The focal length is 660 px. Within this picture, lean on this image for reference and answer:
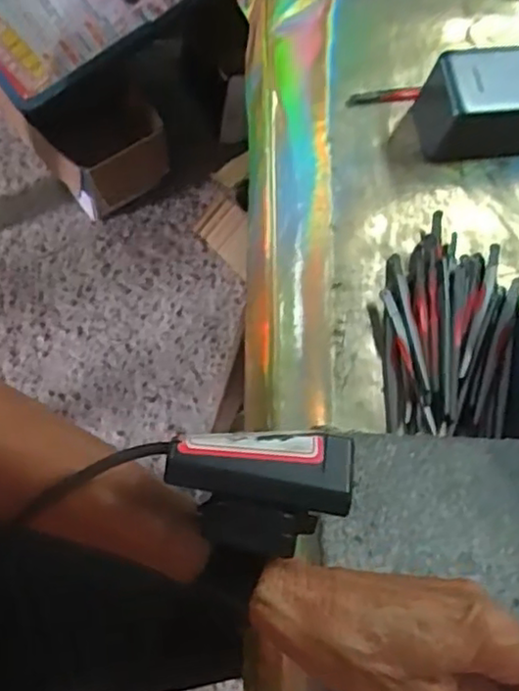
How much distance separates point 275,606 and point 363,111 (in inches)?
14.94

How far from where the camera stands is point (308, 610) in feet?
0.794

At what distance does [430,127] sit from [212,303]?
0.565 metres

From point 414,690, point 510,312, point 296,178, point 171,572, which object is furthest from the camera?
point 296,178

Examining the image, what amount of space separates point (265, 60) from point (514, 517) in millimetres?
390

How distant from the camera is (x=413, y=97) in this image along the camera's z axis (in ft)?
1.666

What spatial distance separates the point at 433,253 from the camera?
45.6 centimetres

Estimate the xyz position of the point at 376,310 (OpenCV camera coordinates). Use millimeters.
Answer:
(76, -21, 452)

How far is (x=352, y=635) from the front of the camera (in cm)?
23.6

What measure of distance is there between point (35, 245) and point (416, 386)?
75.8 cm

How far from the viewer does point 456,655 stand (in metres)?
0.236

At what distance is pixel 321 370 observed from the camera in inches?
17.11

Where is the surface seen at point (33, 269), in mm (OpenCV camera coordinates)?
(-351, -115, 1003)

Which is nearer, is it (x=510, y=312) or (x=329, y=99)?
(x=510, y=312)

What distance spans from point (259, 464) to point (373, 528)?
0.429 ft

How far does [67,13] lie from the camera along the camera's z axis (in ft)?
3.129

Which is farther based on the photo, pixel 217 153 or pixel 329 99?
pixel 217 153

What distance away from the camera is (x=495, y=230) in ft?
1.597

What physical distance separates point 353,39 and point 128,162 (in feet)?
1.575

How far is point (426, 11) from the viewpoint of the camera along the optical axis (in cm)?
55.2

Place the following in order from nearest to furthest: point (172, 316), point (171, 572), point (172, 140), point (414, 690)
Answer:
1. point (414, 690)
2. point (171, 572)
3. point (172, 316)
4. point (172, 140)

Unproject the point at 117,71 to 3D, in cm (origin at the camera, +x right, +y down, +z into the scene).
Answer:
(-20.5, -38.6, 96.1)
